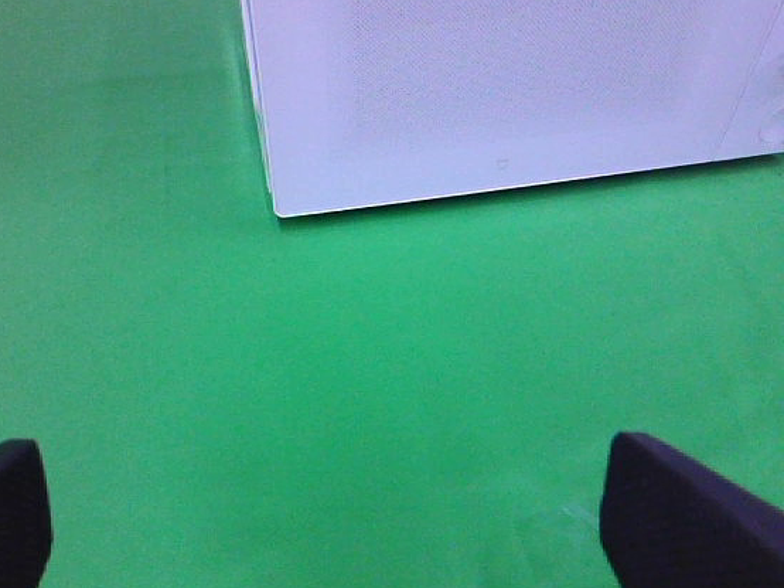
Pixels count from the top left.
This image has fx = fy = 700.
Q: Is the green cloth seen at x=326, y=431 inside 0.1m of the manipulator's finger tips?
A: no
